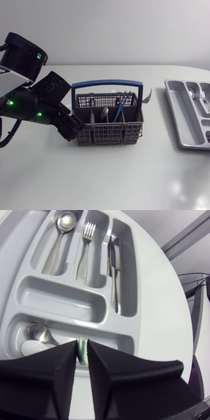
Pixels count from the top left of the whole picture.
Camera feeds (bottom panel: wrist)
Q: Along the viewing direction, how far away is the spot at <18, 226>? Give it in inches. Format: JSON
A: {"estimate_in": 7.7}
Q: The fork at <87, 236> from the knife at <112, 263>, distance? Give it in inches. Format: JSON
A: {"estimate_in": 3.5}
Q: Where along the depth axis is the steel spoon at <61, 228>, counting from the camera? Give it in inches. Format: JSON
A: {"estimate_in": 9.3}
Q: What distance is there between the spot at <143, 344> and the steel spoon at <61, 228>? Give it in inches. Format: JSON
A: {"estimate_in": 12.2}
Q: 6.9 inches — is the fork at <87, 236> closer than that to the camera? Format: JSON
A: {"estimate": false}
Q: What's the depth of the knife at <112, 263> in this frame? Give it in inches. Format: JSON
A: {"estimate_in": 11.0}
